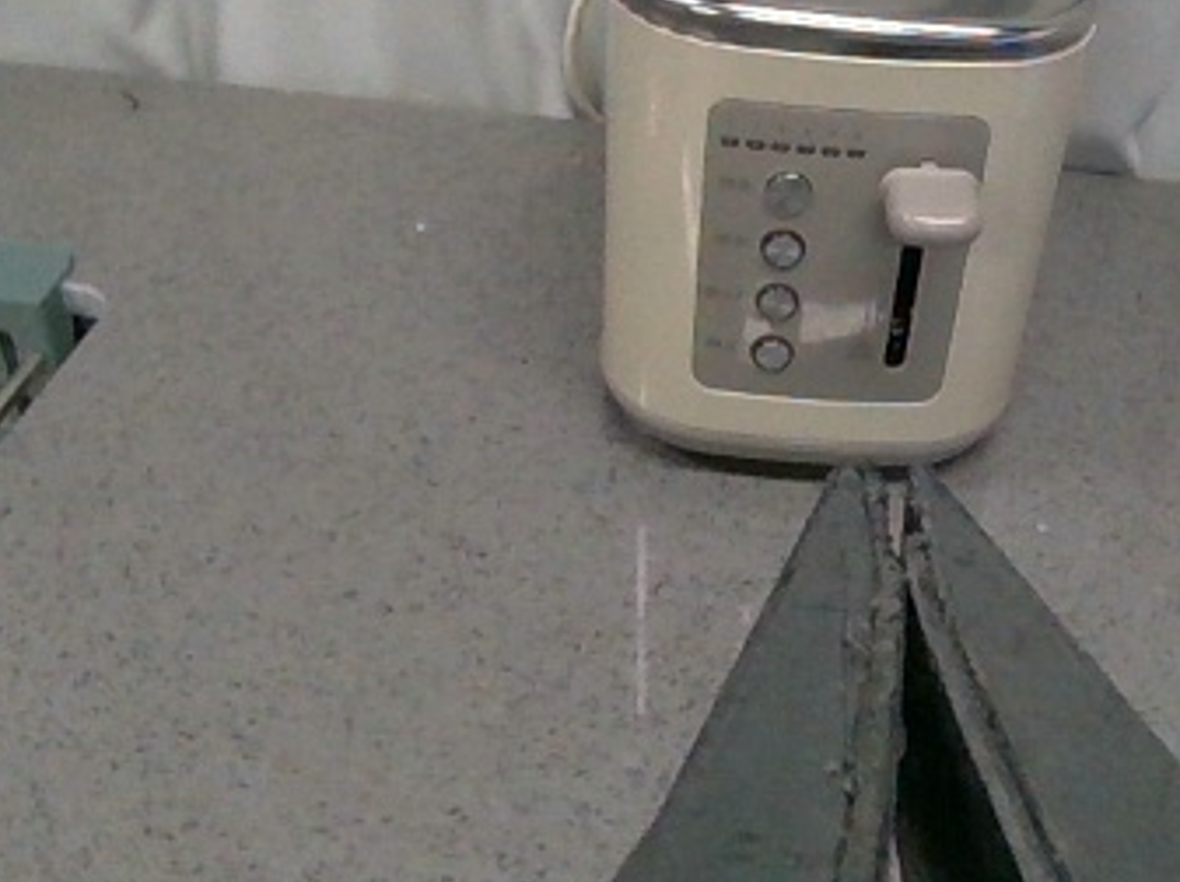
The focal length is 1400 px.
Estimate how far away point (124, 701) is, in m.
0.405
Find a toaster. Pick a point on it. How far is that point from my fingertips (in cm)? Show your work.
Where the fingertips would meet: pixel (876, 509), depth ≈ 10.2 cm
Toaster: pixel (849, 33), depth ≈ 39.6 cm
Forward = object depth - fingertip depth = 39.6 - 10.2 = 29.4 cm
Right of the fingertips ≈ 2.2 cm
Down from the fingertips ≈ -8.1 cm
Total distance = √(forward² + right² + down²) = √(29.4² + 2.2² + (-8.1)²) = 30.6 cm
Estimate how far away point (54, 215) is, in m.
0.625
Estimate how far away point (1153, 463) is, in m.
0.526
